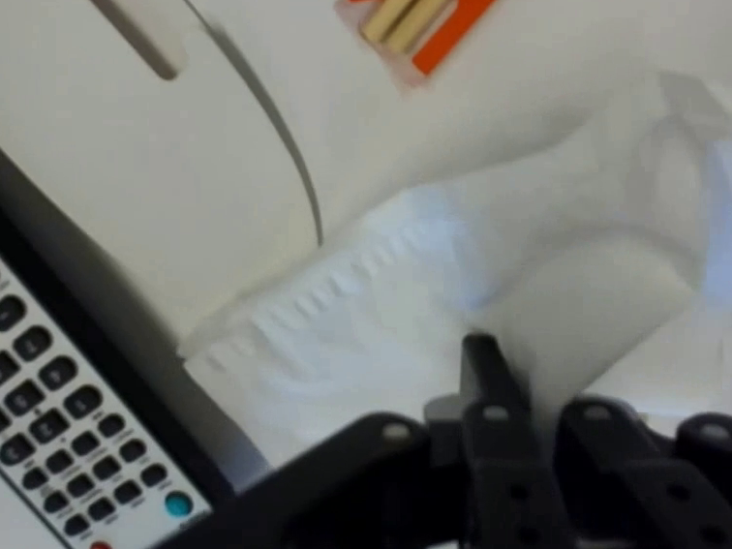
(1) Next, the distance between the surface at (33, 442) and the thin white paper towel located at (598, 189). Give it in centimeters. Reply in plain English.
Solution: The actual distance between the surface at (33, 442) and the thin white paper towel located at (598, 189) is close to 16.3 centimeters.
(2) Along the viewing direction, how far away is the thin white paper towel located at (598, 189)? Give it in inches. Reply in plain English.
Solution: The thin white paper towel located at (598, 189) has a depth from the camera of 6.1 inches.
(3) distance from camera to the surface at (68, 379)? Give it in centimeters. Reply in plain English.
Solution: The surface at (68, 379) lies at roughly 18.8 centimeters from the camera.
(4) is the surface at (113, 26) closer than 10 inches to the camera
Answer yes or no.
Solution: Yes
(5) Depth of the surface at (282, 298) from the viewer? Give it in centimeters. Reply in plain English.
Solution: The estimated depth of the surface at (282, 298) from the camera is 18.9 centimeters.
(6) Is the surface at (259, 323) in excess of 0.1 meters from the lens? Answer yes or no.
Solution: Yes
